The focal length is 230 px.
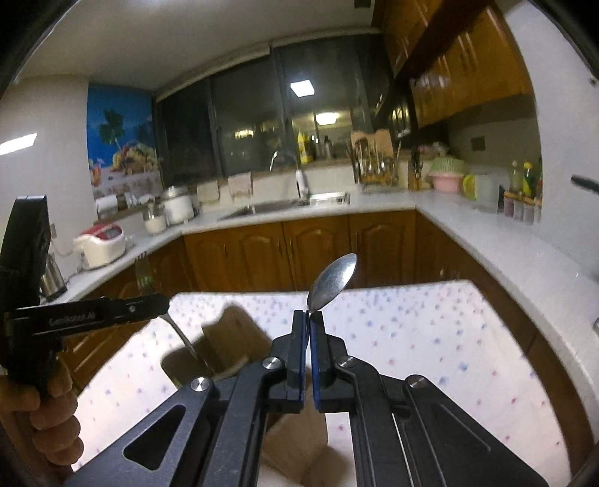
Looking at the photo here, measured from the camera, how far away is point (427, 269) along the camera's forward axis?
3.095 ft

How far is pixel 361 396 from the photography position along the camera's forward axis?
60 mm

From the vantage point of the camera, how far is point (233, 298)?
1.792 feet

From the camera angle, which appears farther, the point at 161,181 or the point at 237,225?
the point at 161,181

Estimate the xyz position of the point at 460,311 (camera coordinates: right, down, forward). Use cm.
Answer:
(29.1, 10.1, 35.1)

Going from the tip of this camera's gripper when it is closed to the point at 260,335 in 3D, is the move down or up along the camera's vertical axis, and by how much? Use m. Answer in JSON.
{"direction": "down", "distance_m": 0.022}

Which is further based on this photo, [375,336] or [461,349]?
[375,336]

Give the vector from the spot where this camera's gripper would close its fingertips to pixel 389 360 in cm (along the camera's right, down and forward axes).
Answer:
(12.5, 11.6, 17.1)

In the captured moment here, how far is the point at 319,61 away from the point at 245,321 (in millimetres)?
2054

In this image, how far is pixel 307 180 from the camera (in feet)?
5.243

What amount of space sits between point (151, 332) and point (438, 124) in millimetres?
2112

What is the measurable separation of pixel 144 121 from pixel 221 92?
2.709 ft

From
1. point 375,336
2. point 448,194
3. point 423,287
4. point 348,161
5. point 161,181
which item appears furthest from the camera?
point 161,181

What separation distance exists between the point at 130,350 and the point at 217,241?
1018 millimetres

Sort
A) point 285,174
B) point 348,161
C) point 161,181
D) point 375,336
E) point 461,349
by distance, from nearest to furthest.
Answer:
point 461,349, point 375,336, point 348,161, point 285,174, point 161,181

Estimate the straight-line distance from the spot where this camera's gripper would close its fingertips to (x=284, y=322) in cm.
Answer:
32.0

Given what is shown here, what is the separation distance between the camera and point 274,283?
1.374m

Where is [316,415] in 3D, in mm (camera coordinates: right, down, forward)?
(10, 125, 152)

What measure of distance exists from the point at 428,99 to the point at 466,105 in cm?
49.7

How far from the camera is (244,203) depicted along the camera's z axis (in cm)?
177.3

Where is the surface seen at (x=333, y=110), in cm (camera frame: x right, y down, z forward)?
(22.3, -114.4, 153.5)

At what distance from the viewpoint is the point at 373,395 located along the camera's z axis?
61mm

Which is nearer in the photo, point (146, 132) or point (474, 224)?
point (474, 224)

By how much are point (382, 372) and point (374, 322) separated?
0.382 ft

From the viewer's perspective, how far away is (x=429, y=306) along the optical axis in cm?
39.3

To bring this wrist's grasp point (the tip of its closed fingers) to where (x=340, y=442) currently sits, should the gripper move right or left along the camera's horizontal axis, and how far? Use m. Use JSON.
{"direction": "right", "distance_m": 0.040}

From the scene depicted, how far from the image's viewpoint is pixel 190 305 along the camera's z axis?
536mm
